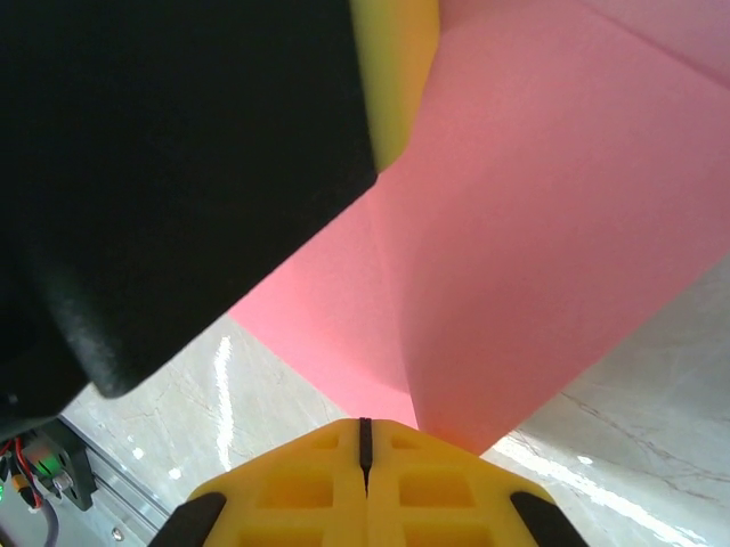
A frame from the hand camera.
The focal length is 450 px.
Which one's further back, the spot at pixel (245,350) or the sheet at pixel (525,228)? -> The spot at pixel (245,350)
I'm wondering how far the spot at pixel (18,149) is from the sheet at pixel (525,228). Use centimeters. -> 7.0 centimeters
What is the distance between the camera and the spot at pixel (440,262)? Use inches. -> 3.5 inches
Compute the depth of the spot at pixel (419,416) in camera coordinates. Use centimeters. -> 10.8 centimeters
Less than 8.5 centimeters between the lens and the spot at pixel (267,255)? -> Yes
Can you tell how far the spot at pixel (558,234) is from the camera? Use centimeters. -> 7.5 centimeters
